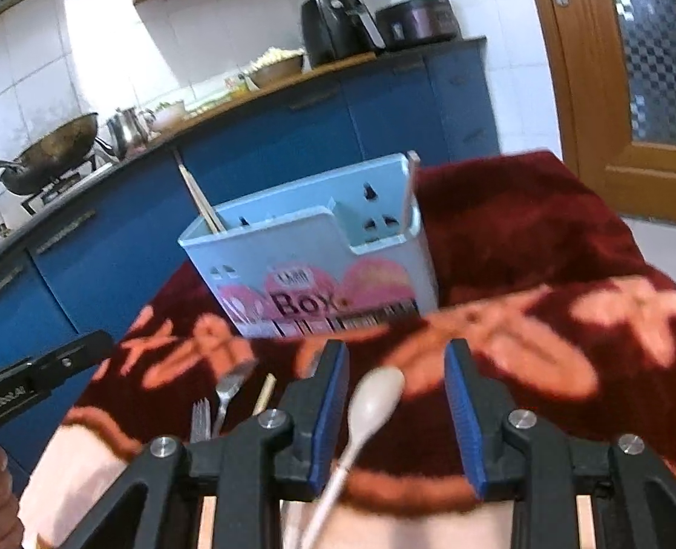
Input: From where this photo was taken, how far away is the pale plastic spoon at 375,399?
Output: 8.5 inches
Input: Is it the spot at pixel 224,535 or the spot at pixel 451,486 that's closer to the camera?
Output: the spot at pixel 224,535
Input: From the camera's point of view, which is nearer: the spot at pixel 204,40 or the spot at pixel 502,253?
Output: the spot at pixel 502,253
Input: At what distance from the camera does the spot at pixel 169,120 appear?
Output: 34.1 inches
